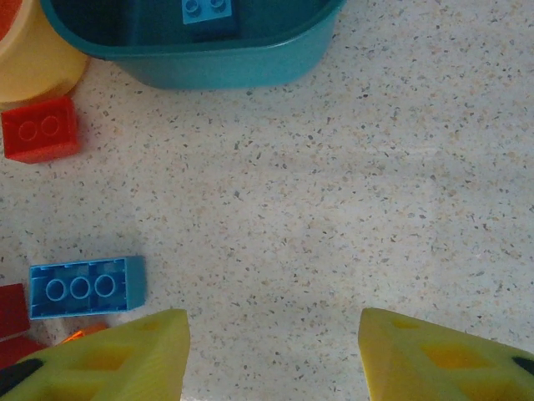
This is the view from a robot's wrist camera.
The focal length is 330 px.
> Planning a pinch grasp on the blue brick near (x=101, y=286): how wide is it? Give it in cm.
3.1 cm
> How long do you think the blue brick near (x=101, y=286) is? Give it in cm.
6.7 cm
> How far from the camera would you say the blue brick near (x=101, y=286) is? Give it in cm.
19.4 cm
